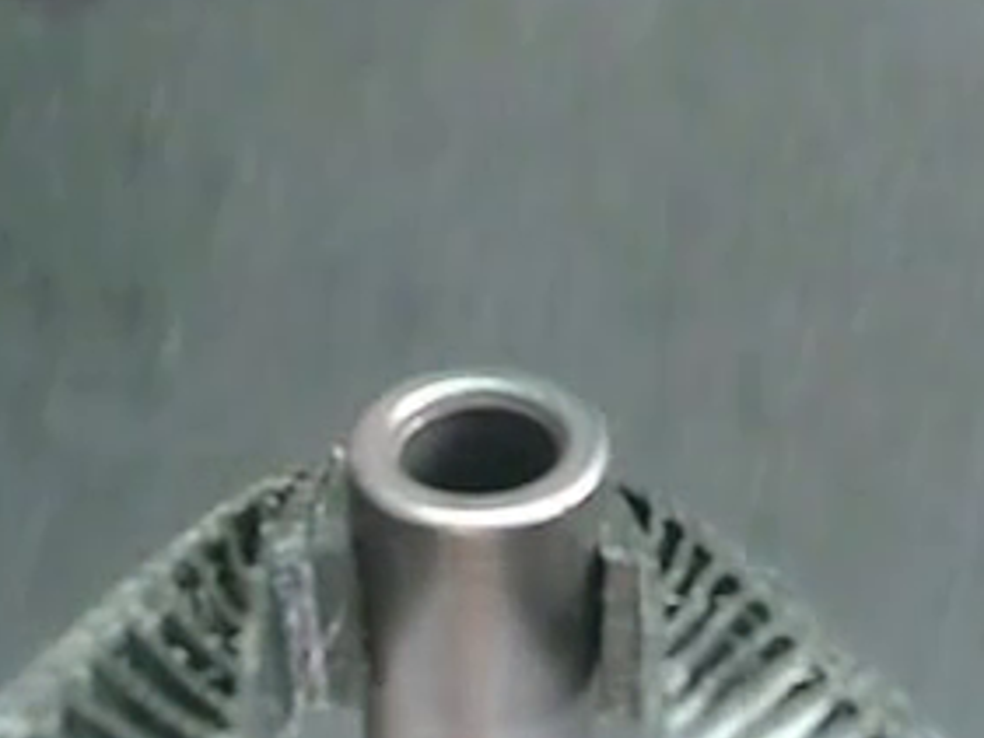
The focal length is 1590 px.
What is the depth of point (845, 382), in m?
0.234
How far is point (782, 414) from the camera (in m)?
0.229
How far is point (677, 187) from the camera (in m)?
0.226
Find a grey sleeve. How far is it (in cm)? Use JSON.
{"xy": [477, 655], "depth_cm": 12.0}
